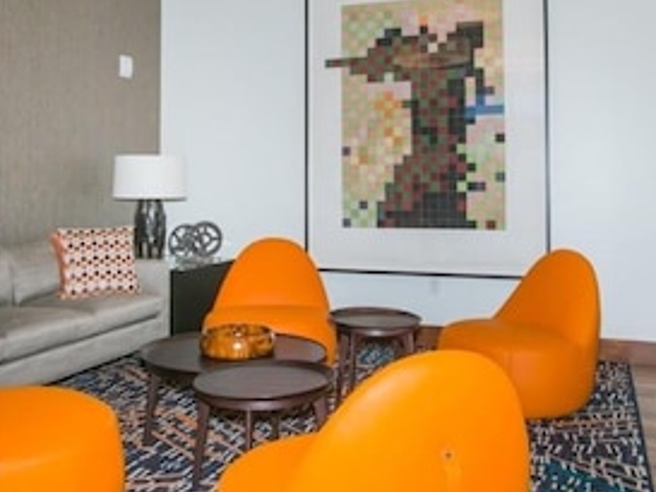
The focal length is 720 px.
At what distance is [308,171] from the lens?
542 centimetres

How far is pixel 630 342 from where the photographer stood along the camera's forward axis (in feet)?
15.4

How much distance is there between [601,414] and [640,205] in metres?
1.57

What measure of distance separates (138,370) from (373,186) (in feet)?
6.65

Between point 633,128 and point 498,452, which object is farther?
point 633,128

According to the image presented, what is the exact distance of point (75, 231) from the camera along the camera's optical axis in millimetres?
4591

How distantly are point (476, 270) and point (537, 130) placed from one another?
40.5 inches

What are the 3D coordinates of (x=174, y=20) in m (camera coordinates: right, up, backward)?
(-1.26, 1.87, -5.78)

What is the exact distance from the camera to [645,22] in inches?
177

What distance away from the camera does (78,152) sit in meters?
5.10

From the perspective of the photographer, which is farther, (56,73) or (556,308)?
(56,73)

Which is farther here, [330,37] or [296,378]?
[330,37]

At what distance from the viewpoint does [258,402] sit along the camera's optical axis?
2554 mm

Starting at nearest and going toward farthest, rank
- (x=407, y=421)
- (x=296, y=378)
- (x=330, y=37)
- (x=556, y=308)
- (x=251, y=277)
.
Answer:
1. (x=407, y=421)
2. (x=296, y=378)
3. (x=556, y=308)
4. (x=251, y=277)
5. (x=330, y=37)

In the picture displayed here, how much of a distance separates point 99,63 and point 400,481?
4.45 m

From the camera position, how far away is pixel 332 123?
5.31 meters

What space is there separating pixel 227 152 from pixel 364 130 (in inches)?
46.9

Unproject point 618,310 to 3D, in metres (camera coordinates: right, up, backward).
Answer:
(1.87, -0.40, -4.74)

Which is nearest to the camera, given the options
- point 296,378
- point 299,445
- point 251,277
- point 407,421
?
point 407,421

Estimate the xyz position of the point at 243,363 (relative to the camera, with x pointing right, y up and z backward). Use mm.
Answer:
(-340, -464, -3025)

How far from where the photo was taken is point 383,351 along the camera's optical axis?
4948mm

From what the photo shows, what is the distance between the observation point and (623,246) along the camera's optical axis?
15.4ft
